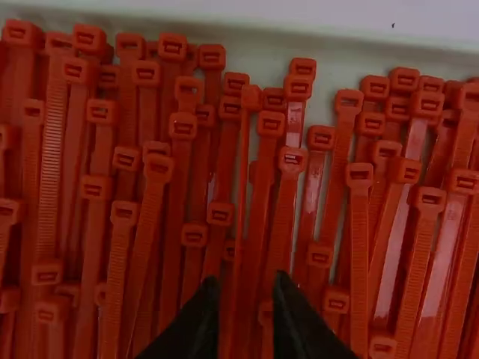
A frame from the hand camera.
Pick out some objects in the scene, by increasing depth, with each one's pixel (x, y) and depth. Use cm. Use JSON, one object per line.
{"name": "red cable tie", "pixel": [462, 184], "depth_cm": 9.7}
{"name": "red cable tie", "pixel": [159, 171], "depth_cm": 9.7}
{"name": "red cable tie", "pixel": [81, 74], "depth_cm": 9.7}
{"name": "red cable tie", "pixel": [426, 107], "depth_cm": 9.8}
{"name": "red cable tie", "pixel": [403, 173], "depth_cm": 9.9}
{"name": "red cable tie", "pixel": [172, 48], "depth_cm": 9.9}
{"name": "red cable tie", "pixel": [429, 202], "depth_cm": 10.2}
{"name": "red cable tie", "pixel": [124, 215], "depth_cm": 10.2}
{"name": "red cable tie", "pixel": [292, 161], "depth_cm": 10.2}
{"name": "red cable tie", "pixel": [445, 131], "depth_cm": 10.2}
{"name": "red cable tie", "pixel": [188, 90], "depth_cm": 10.3}
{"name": "red cable tie", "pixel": [34, 111], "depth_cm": 10.3}
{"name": "red cable tie", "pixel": [130, 48], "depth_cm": 10.4}
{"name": "red cable tie", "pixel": [358, 175], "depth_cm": 10.4}
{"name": "red cable tie", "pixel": [271, 125], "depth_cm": 10.4}
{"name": "red cable tie", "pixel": [191, 63], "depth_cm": 10.4}
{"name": "red cable tie", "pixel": [212, 57], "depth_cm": 10.5}
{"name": "red cable tie", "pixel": [194, 232], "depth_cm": 10.5}
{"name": "red cable tie", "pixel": [321, 139], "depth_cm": 10.6}
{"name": "red cable tie", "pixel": [348, 103], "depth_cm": 10.6}

